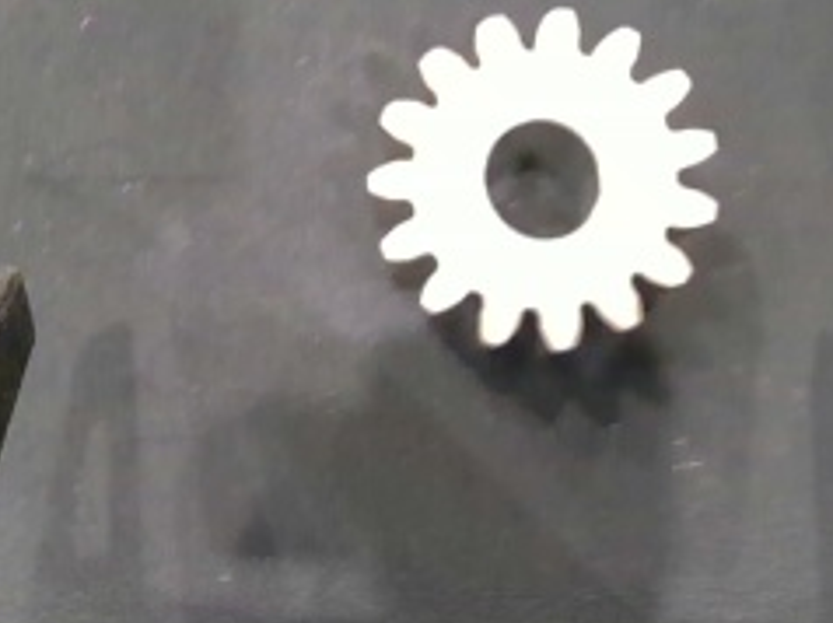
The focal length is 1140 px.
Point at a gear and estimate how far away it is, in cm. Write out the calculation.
Position in the image: (561, 85)
Endpoints: (421, 302), (642, 82)
Size in pixels = sqrt((642 - 421)**2 + (302 - 82)**2) = 312 px
True size ~ 3.9 cm
Depth = focal length * true size / size in pixels = 1140 * 3.9 / 312 = 14.2 cm
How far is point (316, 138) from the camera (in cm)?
16.5
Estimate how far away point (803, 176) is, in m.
0.165
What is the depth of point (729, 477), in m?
0.164
